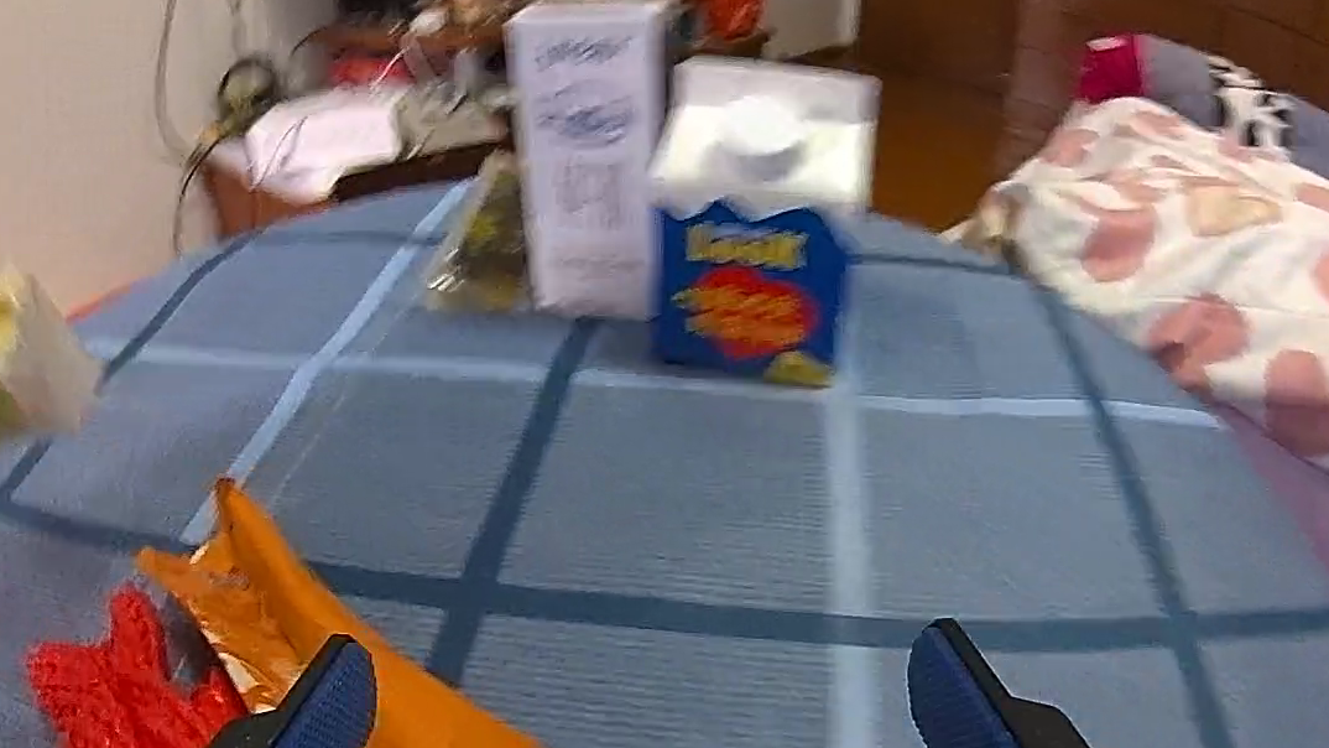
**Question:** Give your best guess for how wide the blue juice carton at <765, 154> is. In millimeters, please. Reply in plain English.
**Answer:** The blue juice carton at <765, 154> has a width of 69 mm.

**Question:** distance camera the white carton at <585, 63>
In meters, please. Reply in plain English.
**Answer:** The white carton at <585, 63> lies at roughly 0.254 m from the camera.

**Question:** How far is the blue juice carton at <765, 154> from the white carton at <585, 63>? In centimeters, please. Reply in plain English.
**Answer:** The distance separating the blue juice carton at <765, 154> and the white carton at <585, 63> is roughly 7.6 cm.

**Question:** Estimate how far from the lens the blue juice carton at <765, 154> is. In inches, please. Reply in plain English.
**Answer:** In this image, the depth of the blue juice carton at <765, 154> is roughly 9.3 in.

